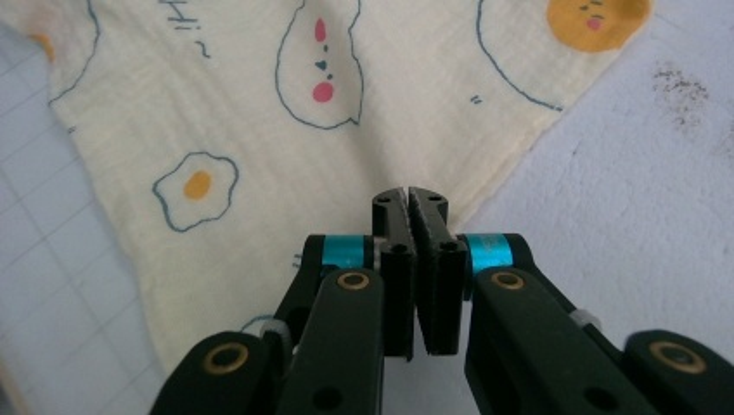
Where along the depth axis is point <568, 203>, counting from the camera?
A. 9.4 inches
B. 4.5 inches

B. 4.5 inches

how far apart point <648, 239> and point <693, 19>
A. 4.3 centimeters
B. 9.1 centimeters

B. 9.1 centimeters

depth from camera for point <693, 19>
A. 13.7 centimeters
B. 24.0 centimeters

A. 13.7 centimeters

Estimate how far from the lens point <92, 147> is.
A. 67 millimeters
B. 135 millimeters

B. 135 millimeters

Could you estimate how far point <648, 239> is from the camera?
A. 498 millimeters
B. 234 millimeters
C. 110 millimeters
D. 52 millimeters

C. 110 millimeters

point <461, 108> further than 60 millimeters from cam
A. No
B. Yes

B. Yes

